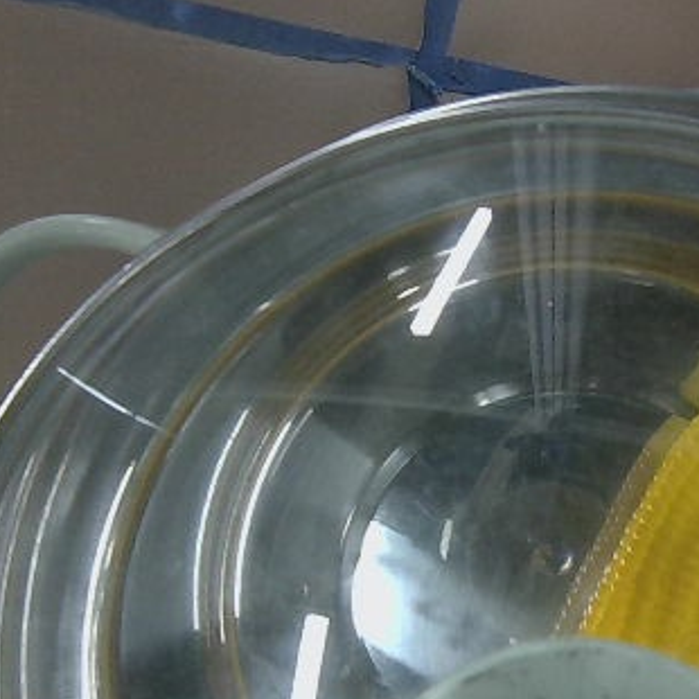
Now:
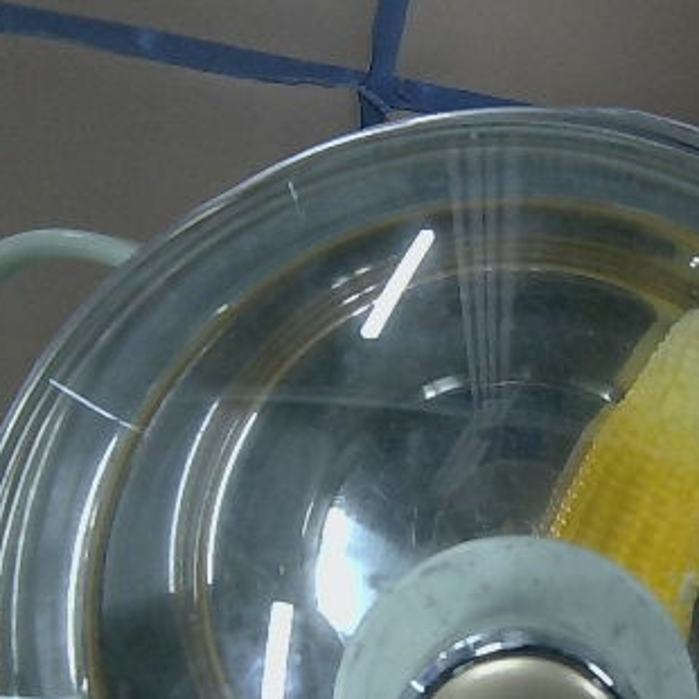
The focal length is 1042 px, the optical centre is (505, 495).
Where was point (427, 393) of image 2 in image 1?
[480, 400]
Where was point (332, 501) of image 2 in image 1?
[372, 515]
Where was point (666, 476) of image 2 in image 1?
out of view
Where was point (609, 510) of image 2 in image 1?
[682, 539]
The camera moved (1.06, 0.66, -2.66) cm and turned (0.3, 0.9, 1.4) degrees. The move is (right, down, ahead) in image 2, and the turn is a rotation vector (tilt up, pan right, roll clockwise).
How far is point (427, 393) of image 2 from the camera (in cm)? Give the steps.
Match in image 1: (480, 400)
Lens distortion: small
With the camera's turn undone = (480, 400) rotated by (-0.3, -0.9, -1.4) degrees = (461, 406)
Parallax in x = 461 − 427 = 34 px
Pixels from centre = 461 − 505 = -44 px
Depth = (focal length × move right − pixels from centre × move ahead) ÷ parallax = (1042 × 1.06 − (-44) × (-2.66)) ÷ 34 = (1104.52 − 117.04) ÷ 34 = 987.48 ÷ 34 = 29.0 cm
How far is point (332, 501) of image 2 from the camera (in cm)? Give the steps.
Match in image 1: (372, 515)
Lens distortion: small
With the camera's turn undone = (372, 515) rotated by (-0.3, -0.9, -1.4) degrees = (356, 524)
Parallax in x = 356 − 332 = 24 px
Pixels from centre = 356 − 505 = -149 px
Depth = (focal length × move right − pixels from centre × move ahead) ÷ parallax = (1042 × 1.06 − (-149) × (-2.66)) ÷ 24 = (1104.52 − 396.34) ÷ 24 = 708.18 ÷ 24 = 29.5 cm
